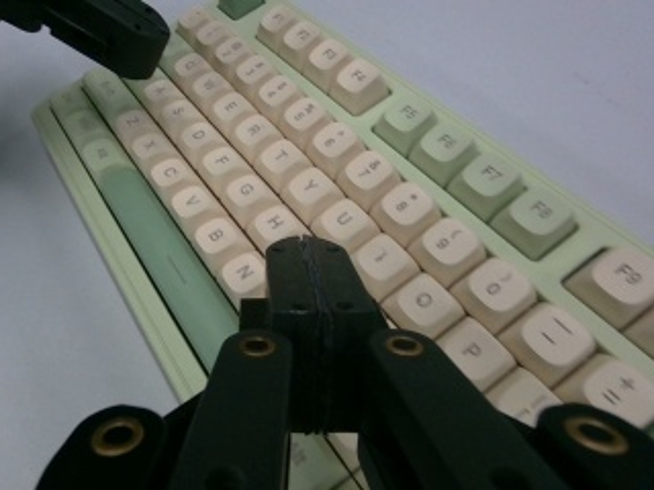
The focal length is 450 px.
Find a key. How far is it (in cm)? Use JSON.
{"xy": [620, 282], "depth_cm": 12.1}
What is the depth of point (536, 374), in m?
0.12
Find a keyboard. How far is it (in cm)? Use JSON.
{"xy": [274, 141], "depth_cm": 17.8}
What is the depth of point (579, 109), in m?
0.20
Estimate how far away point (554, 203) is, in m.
0.14
